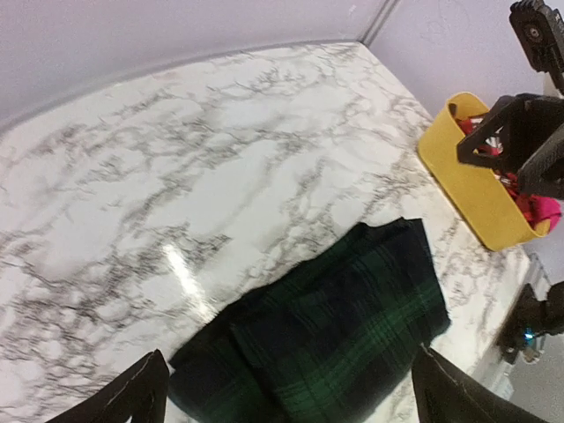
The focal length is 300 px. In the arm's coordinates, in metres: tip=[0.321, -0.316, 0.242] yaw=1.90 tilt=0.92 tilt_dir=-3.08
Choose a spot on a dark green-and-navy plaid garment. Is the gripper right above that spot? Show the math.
Dark green-and-navy plaid garment: at (314, 345)
Spot straight below the gripper: (225, 357)
Gap right in the picture ~ 0.076 m
Gap up in the picture ~ 0.012 m
Picture right, in the arm's axes = (cos(yaw), sin(yaw)) = (cos(1.90), sin(1.90)) = (-0.323, 0.946)
Picture up, in the arm's axes = (-sin(yaw), cos(yaw)) = (-0.946, -0.323)
Move = gap right * picture right + gap up * picture up = 0.076 * (-0.323, 0.946) + 0.012 * (-0.946, -0.323) = (-0.036, 0.068) m
Target = tip + move = (0.321, -0.316) + (-0.036, 0.068) = (0.285, -0.248) m
Length of the move = sqrt((-0.036)**2 + 0.068**2) = 0.077 m
Lined up (within 0.02 m)? 0.077 >= 0.02, so no
